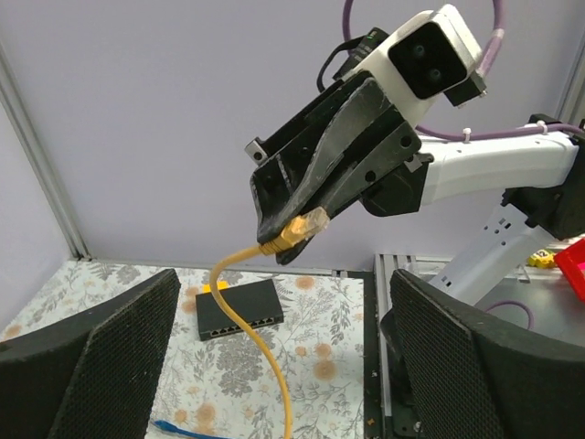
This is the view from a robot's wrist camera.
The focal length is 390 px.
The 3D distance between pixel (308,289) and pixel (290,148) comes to 59.8 cm.
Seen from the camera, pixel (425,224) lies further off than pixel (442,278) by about 31.2 cm.
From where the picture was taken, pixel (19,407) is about 6.1 cm away.
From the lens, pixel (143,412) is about 11.2 cm away.
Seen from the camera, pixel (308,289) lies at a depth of 82.0 cm.
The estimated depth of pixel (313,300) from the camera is 79.2 cm.
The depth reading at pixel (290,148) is 25.4 cm.
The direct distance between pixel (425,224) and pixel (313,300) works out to 28.9 cm.
